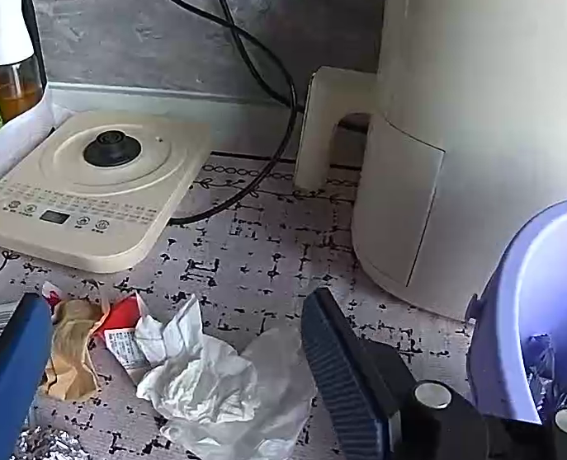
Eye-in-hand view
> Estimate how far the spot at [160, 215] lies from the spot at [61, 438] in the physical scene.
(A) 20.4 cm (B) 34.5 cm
A
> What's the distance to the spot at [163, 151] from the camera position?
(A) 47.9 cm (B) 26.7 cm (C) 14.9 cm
A
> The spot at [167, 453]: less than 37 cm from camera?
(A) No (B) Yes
B
